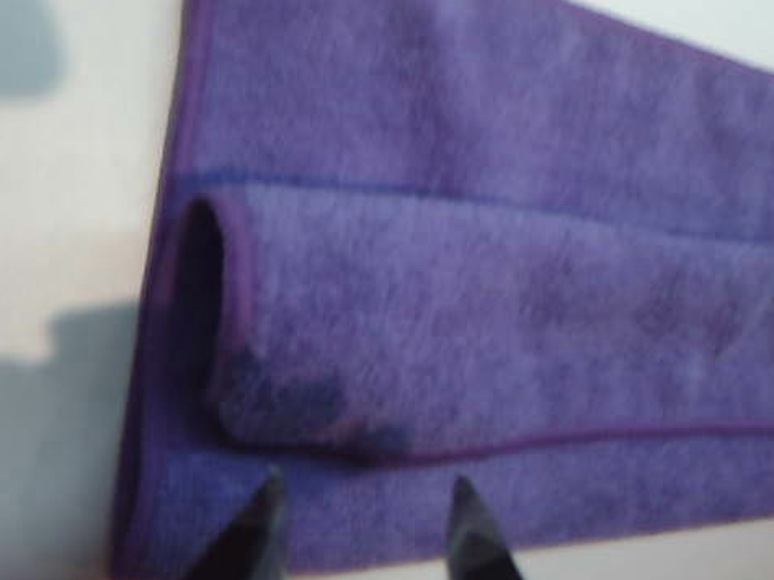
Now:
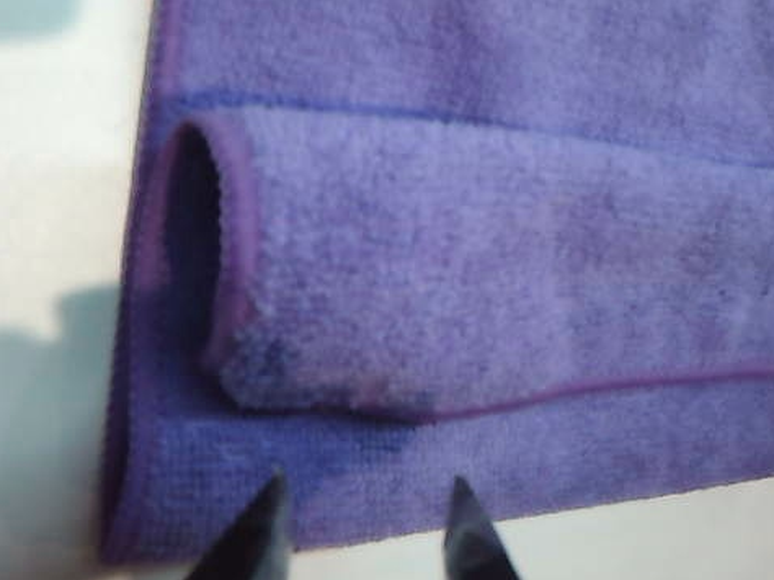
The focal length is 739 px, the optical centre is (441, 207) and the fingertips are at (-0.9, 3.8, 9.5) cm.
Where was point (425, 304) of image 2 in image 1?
[399, 352]
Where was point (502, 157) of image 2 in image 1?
[469, 227]
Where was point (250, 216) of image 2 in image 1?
[248, 273]
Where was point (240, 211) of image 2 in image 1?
[240, 268]
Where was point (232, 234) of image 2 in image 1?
[232, 287]
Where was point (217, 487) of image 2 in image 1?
[218, 513]
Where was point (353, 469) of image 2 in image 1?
[339, 502]
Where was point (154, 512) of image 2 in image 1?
[160, 533]
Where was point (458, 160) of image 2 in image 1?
[429, 229]
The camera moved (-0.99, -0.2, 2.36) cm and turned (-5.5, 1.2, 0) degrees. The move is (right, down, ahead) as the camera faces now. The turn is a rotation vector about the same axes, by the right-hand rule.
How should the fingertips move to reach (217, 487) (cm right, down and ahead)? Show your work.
In image 1: (218, 513)
Lens distortion: small
With the camera's turn undone = (218, 513) rotated by (5.5, -1.2, 0) degrees = (209, 434)
Disparity in y = 434 − 487 = -53 px
Pixels from centre = 434 − 207 = 227 px
Depth = (focal length × move down − pixels from centre × move ahead) ÷ disparity = (739 × (-0.2) − 227 × 2.36) ÷ (-53) = (-147.8 − 535.72) ÷ (-53) = -683.52 ÷ (-53) = 12.9 cm
Right of the camera = (x − centre x) × depth ÷ focal length = (217 − 441) × 12.9 ÷ 739 = -3.9 cm
Down from the camera = (y − centre y) × depth ÷ focal length = (487 − 207) × 12.9 ÷ 739 = 4.9 cm
Offset = (right, down, depth) − fingertips = (-3.9, 4.9, 12.9) − (-0.9, 3.8, 9.5) = (-3.0, 1.1, 3.4) cm
Would the fingertips close on that exact spot? no
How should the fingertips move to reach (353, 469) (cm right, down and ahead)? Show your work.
In image 1: (339, 502)
Lens distortion: small
With the camera's turn undone = (339, 502) rotated by (5.5, -1.2, 0) degrees = (327, 423)
Disparity in y = 423 − 469 = -46 px
Pixels from centre = 423 − 207 = 216 px
Depth = (focal length × move down − pixels from centre × move ahead) ÷ disparity = (739 × (-0.2) − 216 × 2.36) ÷ (-46) = (-147.8 − 509.76) ÷ (-46) = -657.56 ÷ (-46) = 14.3 cm
Right of the camera = (x − centre x) × depth ÷ focal length = (353 − 441) × 14.3 ÷ 739 = -1.7 cm
Down from the camera = (y − centre y) × depth ÷ focal length = (469 − 207) × 14.3 ÷ 739 = 5.1 cm
Offset = (right, down, depth) − fingertips = (-1.7, 5.1, 14.3) − (-0.9, 3.8, 9.5) = (-0.8, 1.3, 4.8) cm
Would the fingertips close on that exact spot? no
